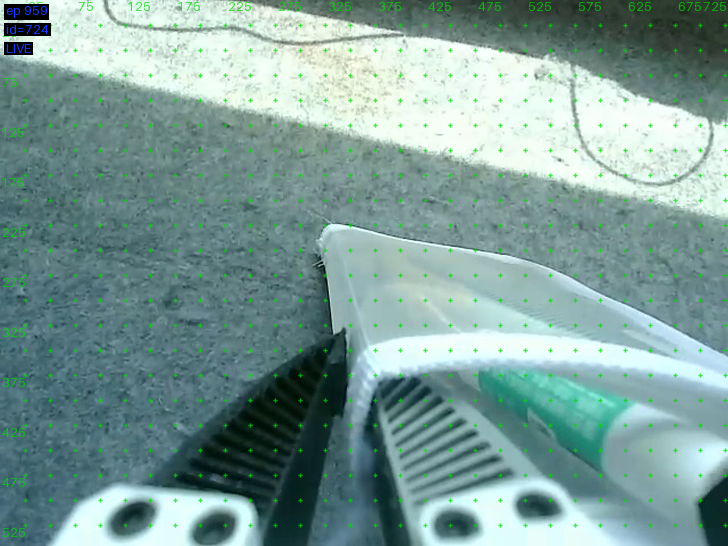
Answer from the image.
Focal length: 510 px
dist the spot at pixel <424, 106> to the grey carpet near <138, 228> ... 7.6 inches.
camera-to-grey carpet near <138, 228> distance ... 12.0 inches.
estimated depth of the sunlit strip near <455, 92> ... 13.4 inches.
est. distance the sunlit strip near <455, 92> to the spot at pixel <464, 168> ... 2.1 inches.
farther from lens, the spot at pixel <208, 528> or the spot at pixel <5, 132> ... The spot at pixel <5, 132>.
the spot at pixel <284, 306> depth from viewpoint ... 11.8 inches.
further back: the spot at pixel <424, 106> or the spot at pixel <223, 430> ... The spot at pixel <424, 106>.
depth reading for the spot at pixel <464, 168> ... 12.9 inches.
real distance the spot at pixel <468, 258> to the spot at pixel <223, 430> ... 9.1 inches.
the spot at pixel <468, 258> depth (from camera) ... 12.0 inches.
